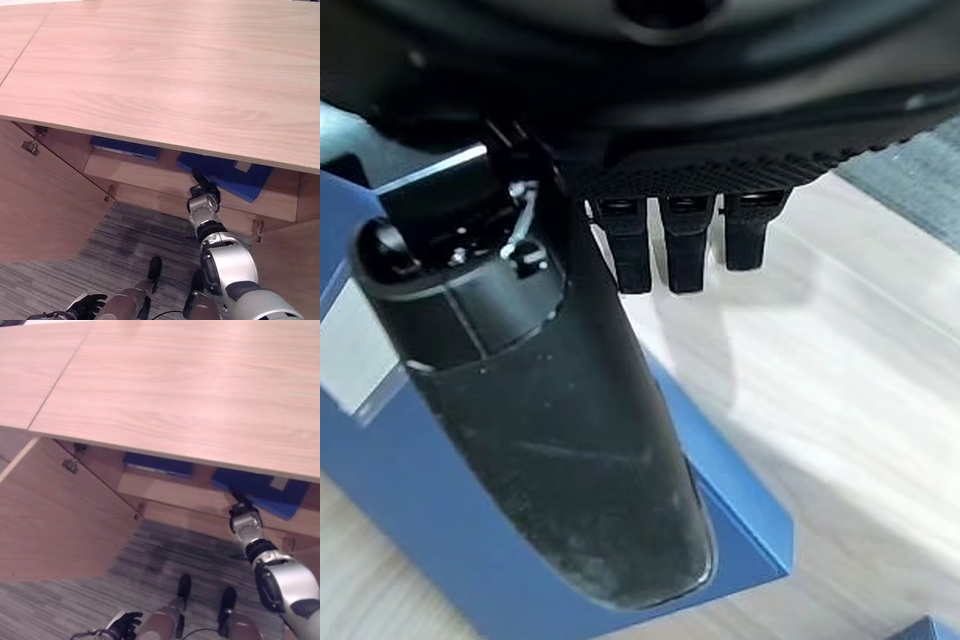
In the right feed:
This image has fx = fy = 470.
How far back from the lens is the spot at [333, 278]? No need to be exact. Write numbers in words.
=> twenty-two centimetres
How far back from the lens is the spot at [636, 390]? No need to be exact. Write numbers in words.
=> seven centimetres
How far back from the lens is the spot at [448, 112]? No need to be exact. Write numbers in words.
=> five centimetres
How far back from the lens is the spot at [602, 472]? No need to be exact. Write numbers in words.
=> seven centimetres
How far back from the lens is the spot at [390, 639]? No need to be exact. Write numbers in words.
=> thirty-two centimetres
